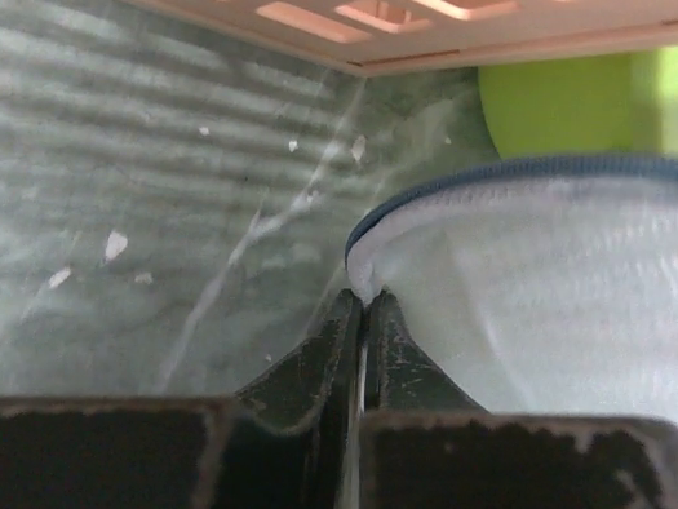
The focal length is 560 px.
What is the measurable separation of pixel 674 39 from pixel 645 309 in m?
0.043

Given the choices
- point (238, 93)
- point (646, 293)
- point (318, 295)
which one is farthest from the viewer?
point (318, 295)

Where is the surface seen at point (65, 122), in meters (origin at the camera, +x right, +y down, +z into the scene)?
(-0.057, -0.028, 0.122)

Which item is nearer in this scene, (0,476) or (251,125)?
(0,476)

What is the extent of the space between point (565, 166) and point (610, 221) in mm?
12

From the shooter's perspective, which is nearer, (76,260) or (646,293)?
(646,293)

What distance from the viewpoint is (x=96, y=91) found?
123mm

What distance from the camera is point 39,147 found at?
12.1 cm

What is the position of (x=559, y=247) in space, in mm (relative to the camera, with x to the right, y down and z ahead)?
(39, -1, 94)

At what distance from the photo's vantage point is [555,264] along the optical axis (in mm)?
96

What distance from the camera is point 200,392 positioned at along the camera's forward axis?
0.488 ft

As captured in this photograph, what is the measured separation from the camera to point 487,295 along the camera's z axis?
106 mm

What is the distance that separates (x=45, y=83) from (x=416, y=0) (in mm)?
79

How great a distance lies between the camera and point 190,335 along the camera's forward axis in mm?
144

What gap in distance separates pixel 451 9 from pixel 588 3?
2.4 cm

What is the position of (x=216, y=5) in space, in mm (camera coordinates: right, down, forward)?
(-25, -51, 115)

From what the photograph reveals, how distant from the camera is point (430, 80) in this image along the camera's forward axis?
6.45 inches

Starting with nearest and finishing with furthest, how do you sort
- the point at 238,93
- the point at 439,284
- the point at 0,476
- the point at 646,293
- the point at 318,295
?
the point at 0,476, the point at 646,293, the point at 439,284, the point at 238,93, the point at 318,295

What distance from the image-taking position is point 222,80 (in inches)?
5.33

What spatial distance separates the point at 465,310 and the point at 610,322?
0.028 meters

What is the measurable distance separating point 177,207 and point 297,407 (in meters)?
0.075

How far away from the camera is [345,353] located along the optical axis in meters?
0.100

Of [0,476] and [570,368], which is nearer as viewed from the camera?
[0,476]
